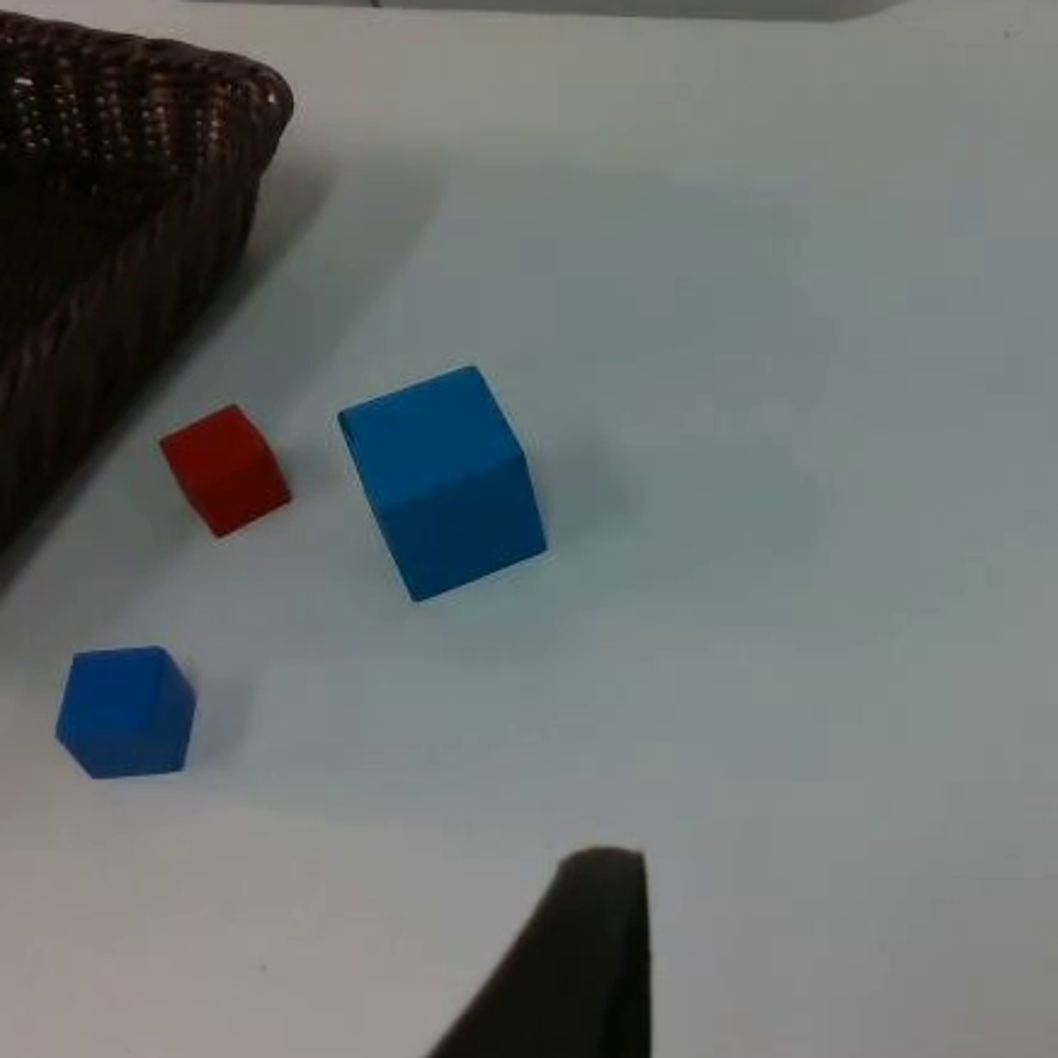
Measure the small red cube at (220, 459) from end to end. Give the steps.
Real size: about 3.9 cm
Edges: (201, 420), (252, 522)
Apparent size = sqrt((252 - 201)^2 + (522 - 420)^2) = 114 px
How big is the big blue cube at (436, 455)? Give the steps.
Real size: about 6.8 cm
Edges: (410, 386), (484, 576)
Apparent size = sqrt((484 - 410)^2 + (576 - 386)^2) = 204 px
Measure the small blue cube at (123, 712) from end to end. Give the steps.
Real size: about 4.0 cm
Edges: (59, 712), (195, 712)
Apparent size = 195 - 59 = 136 px
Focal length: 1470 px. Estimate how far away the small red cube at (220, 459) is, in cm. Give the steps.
Depth = focal length * real size / apparent size = 1470 * 3.9 / 114 = 50.3 cm
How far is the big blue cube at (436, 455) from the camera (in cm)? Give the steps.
Depth = focal length * real size / apparent size = 1470 * 6.8 / 204 = 49.0 cm
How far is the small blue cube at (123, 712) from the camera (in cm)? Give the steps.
Depth = focal length * real size / apparent size = 1470 * 4.0 / 136 = 43.2 cm
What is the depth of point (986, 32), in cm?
70.1
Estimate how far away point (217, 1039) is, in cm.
40.1
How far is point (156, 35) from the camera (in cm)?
73.7
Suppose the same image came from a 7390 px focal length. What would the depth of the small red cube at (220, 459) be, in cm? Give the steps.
Depth = focal length * real size / apparent size = 7390 * 3.9 / 114 = 252.8 cm
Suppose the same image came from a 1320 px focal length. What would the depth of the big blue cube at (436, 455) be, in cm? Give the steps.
Depth = focal length * real size / apparent size = 1320 * 6.8 / 204 = 44.0 cm
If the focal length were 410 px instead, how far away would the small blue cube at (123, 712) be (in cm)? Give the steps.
Depth = focal length * real size / apparent size = 410 * 4.0 / 136 = 12.1 cm
